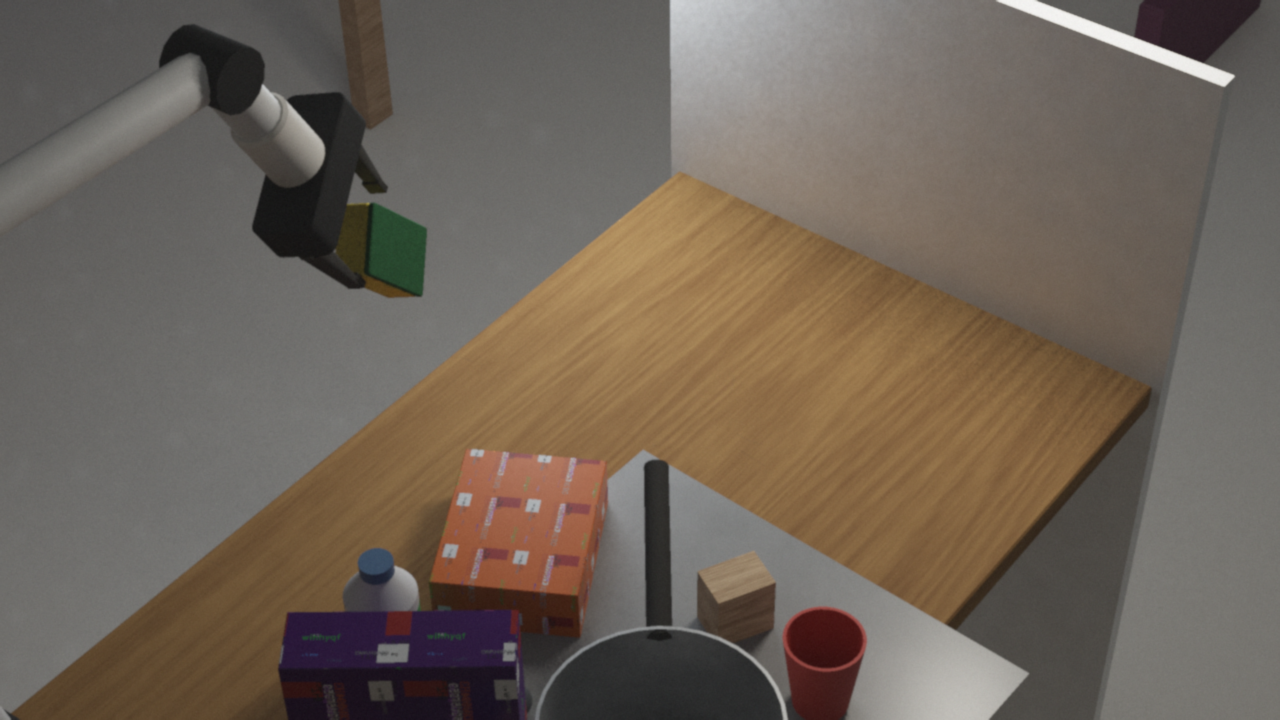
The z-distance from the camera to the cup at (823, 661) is 1.84 m.
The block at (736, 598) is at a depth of 1.85 m.
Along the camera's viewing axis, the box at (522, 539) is 1.91 m out.
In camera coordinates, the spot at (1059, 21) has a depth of 1.95 m.
